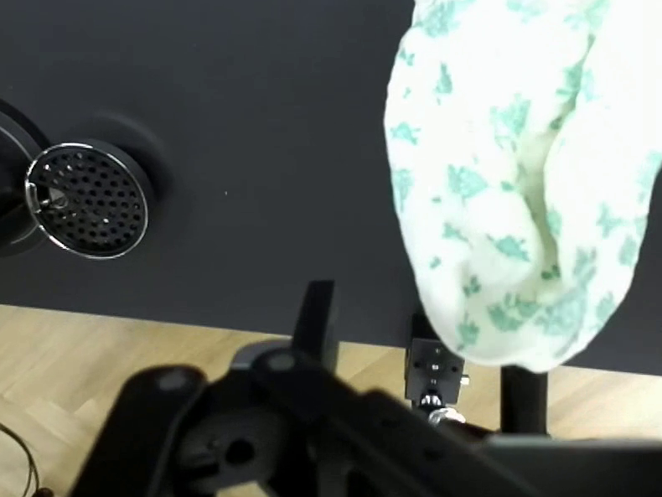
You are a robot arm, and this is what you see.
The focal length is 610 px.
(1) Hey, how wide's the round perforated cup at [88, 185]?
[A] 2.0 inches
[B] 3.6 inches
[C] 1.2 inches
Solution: B
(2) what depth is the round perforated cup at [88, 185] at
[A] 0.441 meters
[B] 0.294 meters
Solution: A
